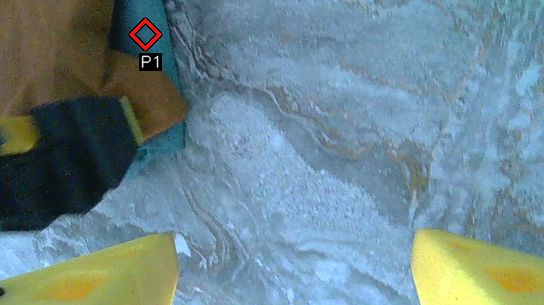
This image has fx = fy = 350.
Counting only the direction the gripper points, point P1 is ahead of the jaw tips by 21.7 cm.
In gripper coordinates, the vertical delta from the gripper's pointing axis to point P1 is 1.0 cm up.
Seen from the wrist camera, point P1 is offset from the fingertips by 11.8 cm to the left.
